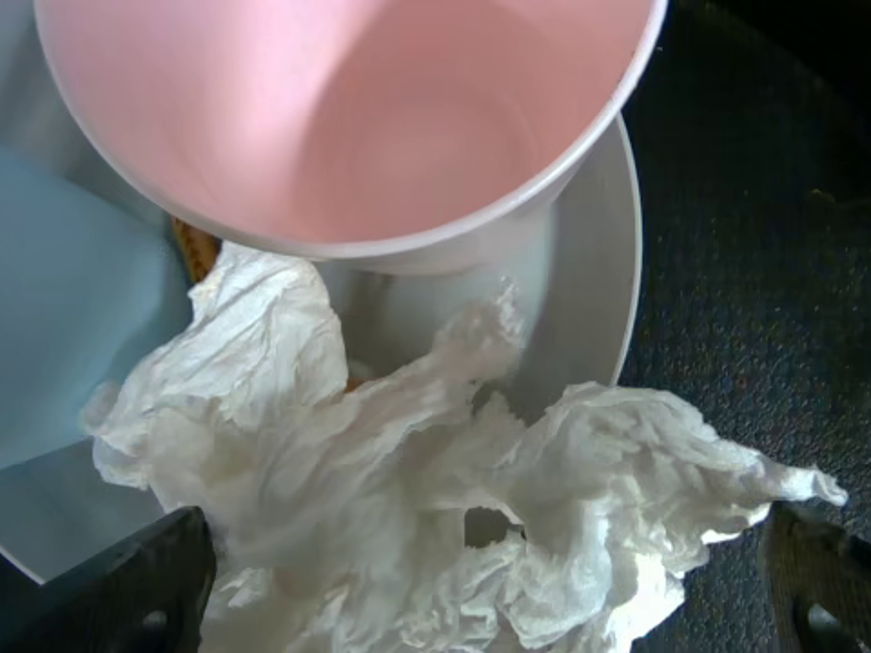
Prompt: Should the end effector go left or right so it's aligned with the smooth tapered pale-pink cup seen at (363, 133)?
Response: left

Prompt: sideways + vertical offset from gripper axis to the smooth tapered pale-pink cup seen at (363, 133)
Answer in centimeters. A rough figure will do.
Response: left 3 / up 5

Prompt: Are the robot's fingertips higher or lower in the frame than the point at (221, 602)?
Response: higher

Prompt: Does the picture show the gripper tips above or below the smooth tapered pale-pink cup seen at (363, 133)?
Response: below

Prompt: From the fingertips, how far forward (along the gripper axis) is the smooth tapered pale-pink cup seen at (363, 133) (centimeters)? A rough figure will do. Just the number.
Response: 8

